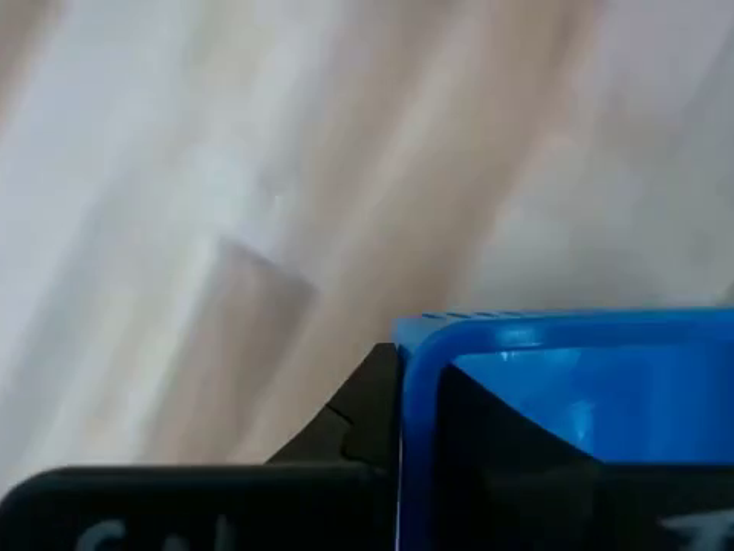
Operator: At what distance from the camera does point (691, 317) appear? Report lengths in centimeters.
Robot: 8.7 cm
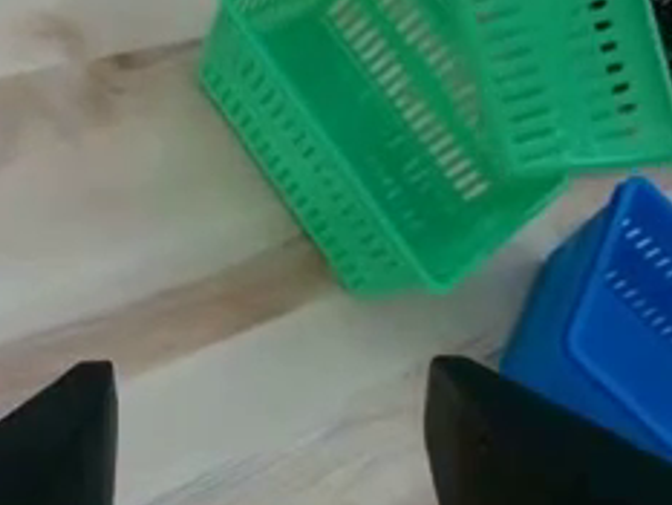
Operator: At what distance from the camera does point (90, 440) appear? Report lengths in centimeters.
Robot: 8.4 cm
